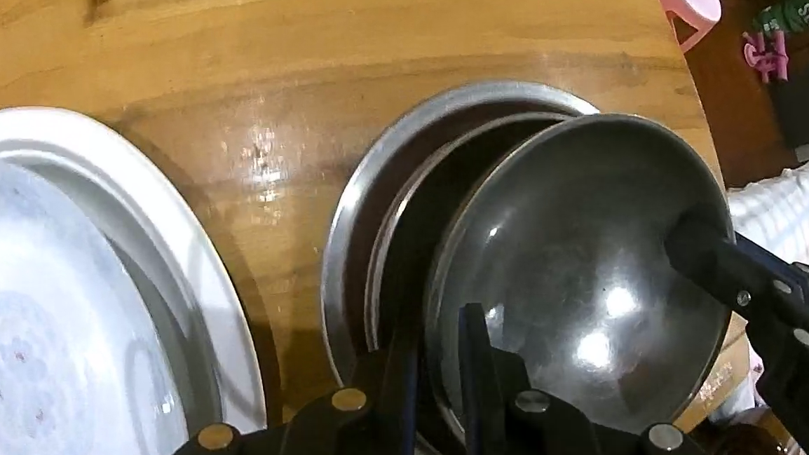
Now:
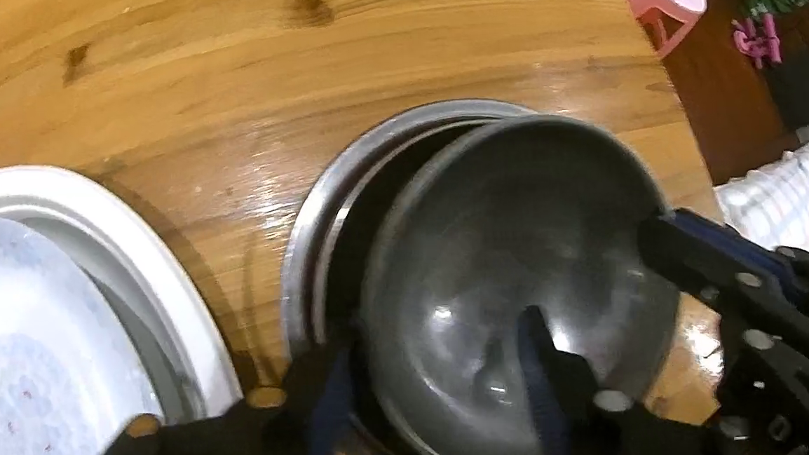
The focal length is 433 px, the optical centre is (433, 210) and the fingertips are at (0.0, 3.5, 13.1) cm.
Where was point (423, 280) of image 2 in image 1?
[482, 271]
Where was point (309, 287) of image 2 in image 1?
[359, 266]
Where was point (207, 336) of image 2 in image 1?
[227, 303]
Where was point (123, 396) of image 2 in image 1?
[129, 364]
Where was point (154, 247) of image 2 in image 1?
[174, 204]
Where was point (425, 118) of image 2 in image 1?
[475, 97]
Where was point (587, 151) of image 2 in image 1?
[655, 153]
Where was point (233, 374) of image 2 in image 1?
[251, 345]
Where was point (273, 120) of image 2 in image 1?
[309, 80]
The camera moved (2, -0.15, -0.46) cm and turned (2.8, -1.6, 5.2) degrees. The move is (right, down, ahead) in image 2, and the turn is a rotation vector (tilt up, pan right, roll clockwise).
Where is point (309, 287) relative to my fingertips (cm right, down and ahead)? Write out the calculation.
In image 1: (359, 266)
Lens distortion: small
With the camera's turn undone = (359, 266) rotated by (-2.8, 1.6, -5.2) degrees = (377, 293)
Shift in x = 377 - 309 = 68 px
Pixels from centre = 377 - 433 = -56 px
Depth = (focal length * move right - pixels from centre * move ahead) / shift = (433 * 2 - (-56) * (-0.46)) / 68 = (866 - 25.76) / 68 = 840.24 / 68 = 12.4 cm
Right of the camera: about -3.7 cm
Down from the camera: about 2.3 cm
Offset = (right, down, depth) - fingertips = (-3.7, 2.3, 12.4) - (0.0, 3.5, 13.1) = (-3.7, -1.2, -0.7) cm
Between the fingers? maybe
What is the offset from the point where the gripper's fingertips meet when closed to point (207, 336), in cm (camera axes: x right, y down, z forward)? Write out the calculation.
In image 1: (227, 303)
Lens distortion: too large to triangulate
Estimated depth: about 14.5 cm
Right of the camera: about -8.7 cm
Down from the camera: about 4.8 cm
Offset = (right, down, depth) - fingertips = (-8.7, 4.8, 14.5) - (0.0, 3.5, 13.1) = (-8.7, 1.3, 1.4) cm
Between the fingers? no
